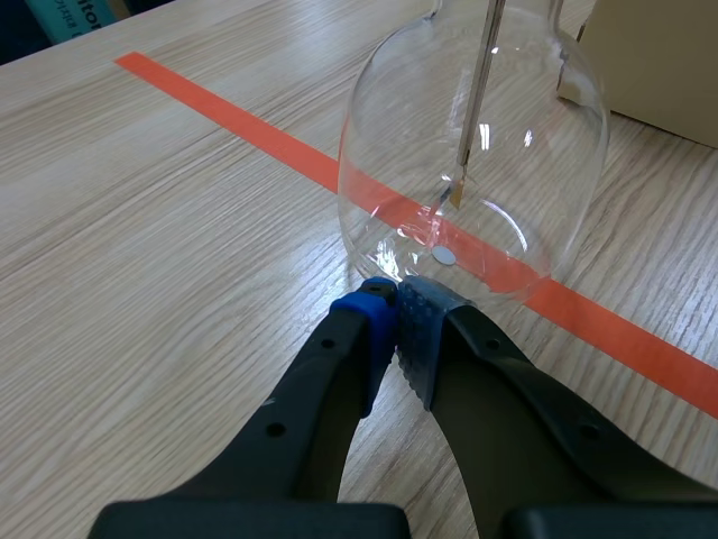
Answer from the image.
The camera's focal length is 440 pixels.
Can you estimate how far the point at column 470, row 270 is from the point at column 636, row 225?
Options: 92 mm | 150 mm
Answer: 92 mm
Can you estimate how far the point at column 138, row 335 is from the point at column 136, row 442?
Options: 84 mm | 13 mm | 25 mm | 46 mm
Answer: 46 mm
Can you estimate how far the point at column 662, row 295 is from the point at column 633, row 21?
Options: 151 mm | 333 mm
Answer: 151 mm
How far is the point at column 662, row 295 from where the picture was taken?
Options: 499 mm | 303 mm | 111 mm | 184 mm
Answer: 184 mm
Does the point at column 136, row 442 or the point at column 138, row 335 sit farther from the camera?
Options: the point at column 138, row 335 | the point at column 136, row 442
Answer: the point at column 138, row 335
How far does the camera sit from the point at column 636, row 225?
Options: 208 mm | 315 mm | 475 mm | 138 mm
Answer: 208 mm
